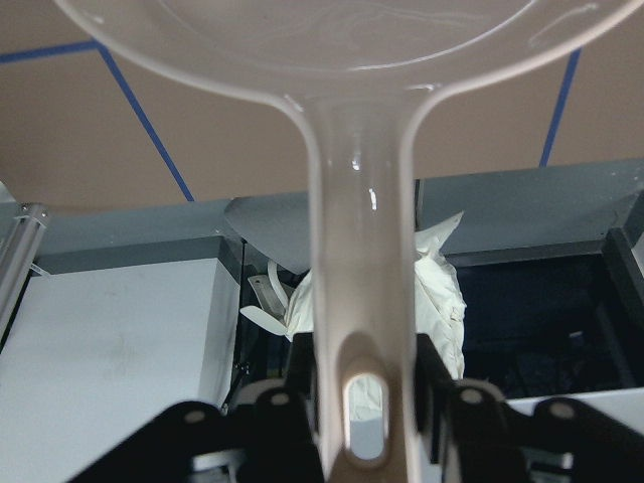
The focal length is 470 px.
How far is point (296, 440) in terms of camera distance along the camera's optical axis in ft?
0.310

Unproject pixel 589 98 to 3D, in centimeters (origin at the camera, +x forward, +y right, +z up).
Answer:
(52.2, 28.8, 15.8)

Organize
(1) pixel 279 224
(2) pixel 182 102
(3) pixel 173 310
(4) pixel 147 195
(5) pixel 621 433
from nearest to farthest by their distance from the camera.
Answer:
1. (5) pixel 621 433
2. (2) pixel 182 102
3. (4) pixel 147 195
4. (1) pixel 279 224
5. (3) pixel 173 310

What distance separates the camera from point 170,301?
204.0 cm

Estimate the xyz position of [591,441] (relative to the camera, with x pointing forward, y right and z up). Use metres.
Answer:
(0.094, 0.052, -0.040)

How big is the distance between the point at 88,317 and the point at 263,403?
2245 mm

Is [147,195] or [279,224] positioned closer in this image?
[147,195]

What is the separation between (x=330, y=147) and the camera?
15.0 cm

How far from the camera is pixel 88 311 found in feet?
6.838

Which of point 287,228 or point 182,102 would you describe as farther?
point 287,228

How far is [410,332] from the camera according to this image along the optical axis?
0.146m

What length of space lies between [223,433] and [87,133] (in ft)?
1.809

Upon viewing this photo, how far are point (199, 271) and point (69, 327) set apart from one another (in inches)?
23.91

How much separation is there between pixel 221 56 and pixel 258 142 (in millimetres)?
391

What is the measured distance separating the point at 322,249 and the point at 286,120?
42.0cm

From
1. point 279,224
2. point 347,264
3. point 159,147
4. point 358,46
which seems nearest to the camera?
point 347,264

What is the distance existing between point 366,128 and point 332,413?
0.090 meters

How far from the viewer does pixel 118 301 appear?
2.088m

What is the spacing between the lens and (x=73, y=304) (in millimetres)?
2119

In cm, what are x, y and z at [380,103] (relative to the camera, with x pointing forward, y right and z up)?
(15.1, 1.6, 4.4)

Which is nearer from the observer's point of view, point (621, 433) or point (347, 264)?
point (621, 433)

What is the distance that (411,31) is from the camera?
182 millimetres

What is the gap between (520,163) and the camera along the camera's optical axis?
0.603 metres
